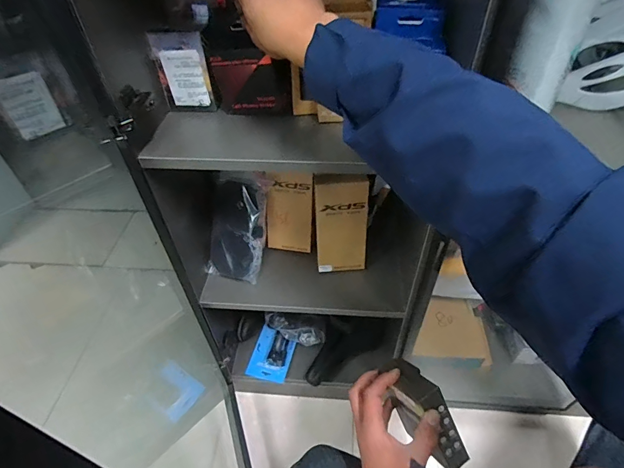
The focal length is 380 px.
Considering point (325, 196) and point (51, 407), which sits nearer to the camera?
point (325, 196)

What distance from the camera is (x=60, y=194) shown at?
144.8cm

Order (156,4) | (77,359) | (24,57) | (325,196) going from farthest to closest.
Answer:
(77,359) > (325,196) > (156,4) > (24,57)

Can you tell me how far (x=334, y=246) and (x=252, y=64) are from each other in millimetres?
347

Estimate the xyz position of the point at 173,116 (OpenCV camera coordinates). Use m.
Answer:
(-0.198, -0.168, 0.543)

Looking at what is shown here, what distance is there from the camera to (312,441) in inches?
36.42

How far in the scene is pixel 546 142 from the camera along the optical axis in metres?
0.254

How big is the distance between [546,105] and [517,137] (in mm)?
296

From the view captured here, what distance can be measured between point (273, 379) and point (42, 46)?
766 millimetres

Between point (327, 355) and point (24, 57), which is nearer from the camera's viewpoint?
point (24, 57)

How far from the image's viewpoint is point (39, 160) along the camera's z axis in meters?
1.429

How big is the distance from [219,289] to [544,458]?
2.500ft

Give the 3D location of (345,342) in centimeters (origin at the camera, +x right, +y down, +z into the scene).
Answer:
(8.3, 27.1, 94.7)

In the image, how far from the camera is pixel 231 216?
70.5 cm

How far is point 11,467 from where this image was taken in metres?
0.110

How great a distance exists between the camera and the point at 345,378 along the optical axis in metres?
0.916

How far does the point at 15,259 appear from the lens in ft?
4.417

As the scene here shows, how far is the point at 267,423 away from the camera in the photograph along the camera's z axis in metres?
0.945

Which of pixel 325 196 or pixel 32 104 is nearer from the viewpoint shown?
pixel 32 104

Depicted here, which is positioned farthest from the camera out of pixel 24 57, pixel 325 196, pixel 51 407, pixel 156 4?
pixel 51 407

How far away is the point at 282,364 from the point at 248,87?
0.663 meters

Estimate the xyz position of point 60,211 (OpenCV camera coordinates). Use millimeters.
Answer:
(-960, -86, 1450)

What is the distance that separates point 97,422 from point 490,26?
93.2cm
